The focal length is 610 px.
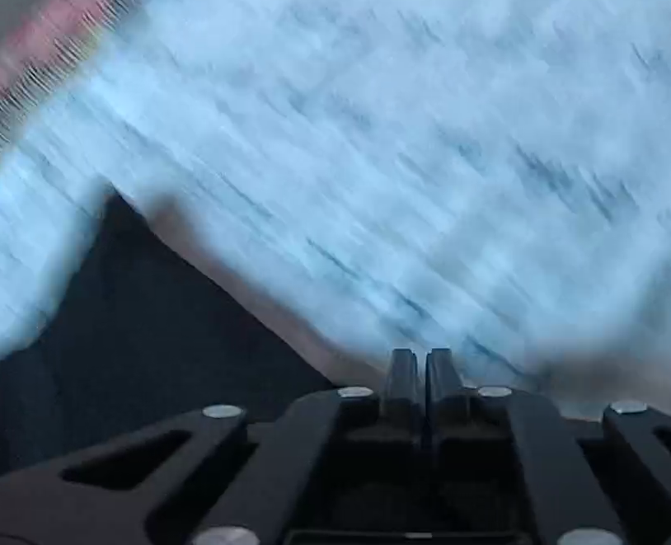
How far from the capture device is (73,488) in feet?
0.219

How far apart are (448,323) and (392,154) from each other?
0.313ft

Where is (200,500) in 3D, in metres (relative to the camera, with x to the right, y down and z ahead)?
(-0.018, 0.030, 0.075)

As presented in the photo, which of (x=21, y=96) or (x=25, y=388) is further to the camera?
(x=21, y=96)

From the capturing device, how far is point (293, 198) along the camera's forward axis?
283 mm

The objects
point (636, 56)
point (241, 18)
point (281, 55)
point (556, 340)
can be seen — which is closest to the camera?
point (556, 340)

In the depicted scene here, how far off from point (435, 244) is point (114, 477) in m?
0.160

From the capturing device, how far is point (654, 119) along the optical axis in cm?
19.3

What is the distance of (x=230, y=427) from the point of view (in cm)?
8.7

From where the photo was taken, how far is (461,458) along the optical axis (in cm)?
8.8

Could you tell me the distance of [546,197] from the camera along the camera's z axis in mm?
201

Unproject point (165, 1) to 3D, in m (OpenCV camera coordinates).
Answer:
(-0.215, -0.323, 0.679)

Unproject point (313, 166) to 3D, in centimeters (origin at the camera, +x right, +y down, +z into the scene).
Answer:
(-1.1, -5.0, 28.8)

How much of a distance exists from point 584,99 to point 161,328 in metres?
0.200

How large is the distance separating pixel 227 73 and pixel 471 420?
371 mm

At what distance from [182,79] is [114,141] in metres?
0.073

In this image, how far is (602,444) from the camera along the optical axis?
3.24 inches

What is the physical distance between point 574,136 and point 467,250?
0.059 metres

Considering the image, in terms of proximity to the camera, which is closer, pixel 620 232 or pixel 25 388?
pixel 620 232

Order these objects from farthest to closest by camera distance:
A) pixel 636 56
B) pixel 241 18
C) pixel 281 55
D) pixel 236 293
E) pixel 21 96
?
1. pixel 21 96
2. pixel 241 18
3. pixel 281 55
4. pixel 236 293
5. pixel 636 56

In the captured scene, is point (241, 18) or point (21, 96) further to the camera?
point (21, 96)

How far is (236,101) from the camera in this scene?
0.378m

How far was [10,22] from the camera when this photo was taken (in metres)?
1.853
